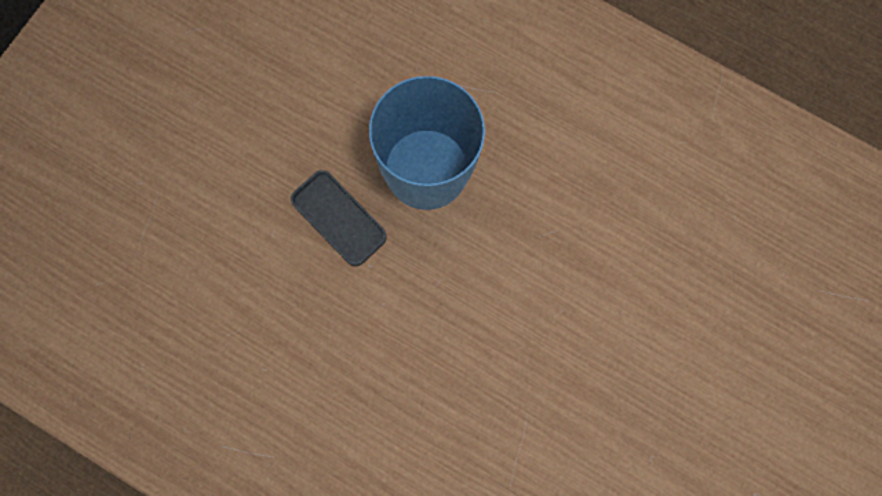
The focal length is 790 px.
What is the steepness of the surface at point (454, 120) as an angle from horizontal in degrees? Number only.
85
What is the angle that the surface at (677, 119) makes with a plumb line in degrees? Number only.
90
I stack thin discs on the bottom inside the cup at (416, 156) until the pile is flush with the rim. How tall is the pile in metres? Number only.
0.09
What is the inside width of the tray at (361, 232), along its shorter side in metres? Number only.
0.04
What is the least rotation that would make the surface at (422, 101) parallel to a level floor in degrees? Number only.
86
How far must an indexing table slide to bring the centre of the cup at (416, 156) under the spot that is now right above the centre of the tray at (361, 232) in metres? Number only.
0.08
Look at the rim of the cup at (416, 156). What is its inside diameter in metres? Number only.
0.08
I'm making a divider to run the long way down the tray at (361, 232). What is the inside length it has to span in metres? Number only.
0.08
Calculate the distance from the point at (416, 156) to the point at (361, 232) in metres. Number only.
0.08
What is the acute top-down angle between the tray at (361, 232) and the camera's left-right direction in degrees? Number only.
46
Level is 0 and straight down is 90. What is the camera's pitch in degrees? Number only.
78
